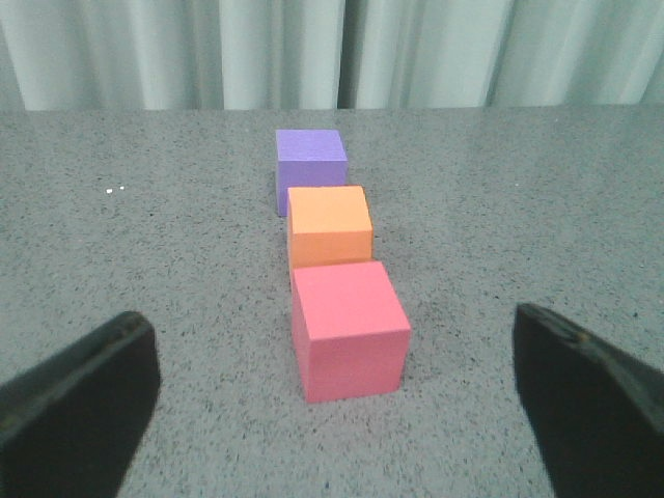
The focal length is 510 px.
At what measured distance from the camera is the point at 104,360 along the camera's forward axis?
7.9 centimetres

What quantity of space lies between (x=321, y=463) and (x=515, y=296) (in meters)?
0.208

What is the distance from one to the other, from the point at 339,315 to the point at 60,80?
1.663 feet

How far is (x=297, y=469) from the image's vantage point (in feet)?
0.924

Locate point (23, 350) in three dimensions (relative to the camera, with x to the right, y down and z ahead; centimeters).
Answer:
(-20.2, 8.1, 33.4)

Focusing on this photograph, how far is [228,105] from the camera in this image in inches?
25.77

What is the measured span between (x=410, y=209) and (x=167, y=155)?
0.264m

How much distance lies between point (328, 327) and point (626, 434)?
223 millimetres

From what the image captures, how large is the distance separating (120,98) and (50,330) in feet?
1.283

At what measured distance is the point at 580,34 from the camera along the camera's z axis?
678 mm

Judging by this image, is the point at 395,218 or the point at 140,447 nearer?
the point at 140,447

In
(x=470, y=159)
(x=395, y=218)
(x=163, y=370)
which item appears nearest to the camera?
(x=163, y=370)

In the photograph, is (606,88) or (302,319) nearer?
(302,319)

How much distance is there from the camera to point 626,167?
590mm

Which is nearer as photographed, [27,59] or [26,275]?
[26,275]

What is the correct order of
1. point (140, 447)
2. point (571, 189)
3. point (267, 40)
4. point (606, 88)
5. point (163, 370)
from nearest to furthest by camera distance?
point (140, 447), point (163, 370), point (571, 189), point (267, 40), point (606, 88)

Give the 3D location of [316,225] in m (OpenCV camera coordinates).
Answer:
(-0.011, 0.000, 0.361)

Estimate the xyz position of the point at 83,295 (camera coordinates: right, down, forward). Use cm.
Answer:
(-18.3, 5.1, 37.6)

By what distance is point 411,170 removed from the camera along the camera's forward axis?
55.4cm

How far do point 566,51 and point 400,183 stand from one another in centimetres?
34.1

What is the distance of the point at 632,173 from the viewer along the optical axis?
577 mm

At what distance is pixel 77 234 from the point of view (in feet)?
1.414

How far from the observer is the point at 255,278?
1.320ft
